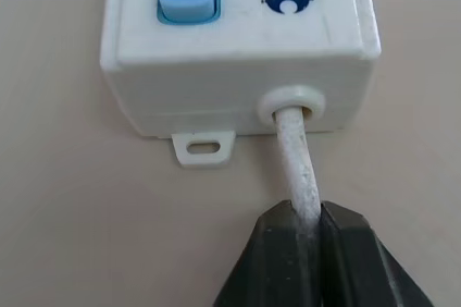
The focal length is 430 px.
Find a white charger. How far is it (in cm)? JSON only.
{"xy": [238, 21], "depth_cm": 9.5}
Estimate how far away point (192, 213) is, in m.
0.110
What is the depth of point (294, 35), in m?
0.093
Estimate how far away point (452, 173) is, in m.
0.111
